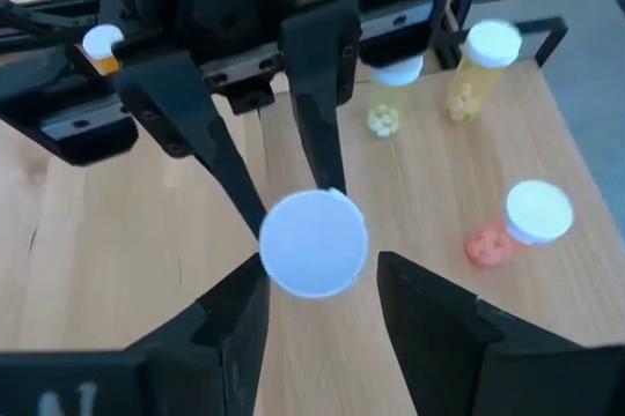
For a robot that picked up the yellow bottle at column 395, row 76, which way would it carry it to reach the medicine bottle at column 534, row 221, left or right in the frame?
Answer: right
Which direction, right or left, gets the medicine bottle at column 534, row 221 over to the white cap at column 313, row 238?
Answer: left
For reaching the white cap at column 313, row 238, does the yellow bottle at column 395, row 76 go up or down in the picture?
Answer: down
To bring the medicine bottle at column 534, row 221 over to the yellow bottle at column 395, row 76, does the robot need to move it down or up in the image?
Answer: up
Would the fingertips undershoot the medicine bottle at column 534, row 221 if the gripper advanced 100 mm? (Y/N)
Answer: N
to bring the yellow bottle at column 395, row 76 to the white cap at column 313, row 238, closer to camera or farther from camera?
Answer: closer
